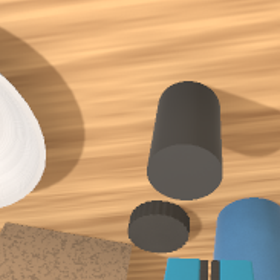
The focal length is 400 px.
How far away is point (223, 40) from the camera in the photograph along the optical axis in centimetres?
18.1

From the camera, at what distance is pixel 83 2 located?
182mm

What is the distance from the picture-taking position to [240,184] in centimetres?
23.5

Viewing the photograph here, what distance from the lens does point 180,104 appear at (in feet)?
0.59

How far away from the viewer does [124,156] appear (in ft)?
0.77

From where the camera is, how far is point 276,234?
214 mm
